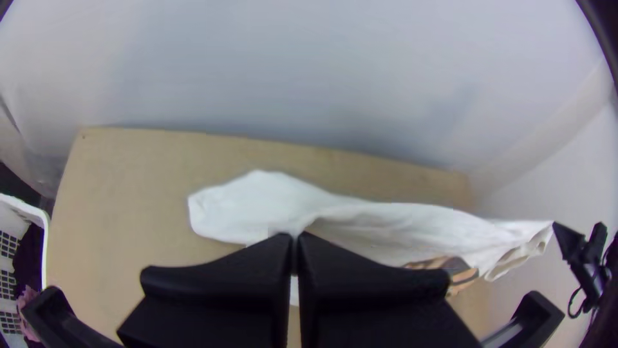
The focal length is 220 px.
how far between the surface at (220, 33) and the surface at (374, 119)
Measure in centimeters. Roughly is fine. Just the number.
36
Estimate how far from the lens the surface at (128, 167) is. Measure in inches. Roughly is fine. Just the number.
14
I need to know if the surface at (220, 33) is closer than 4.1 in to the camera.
No.
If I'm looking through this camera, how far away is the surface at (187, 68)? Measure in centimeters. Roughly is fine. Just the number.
31
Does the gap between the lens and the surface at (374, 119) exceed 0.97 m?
No.
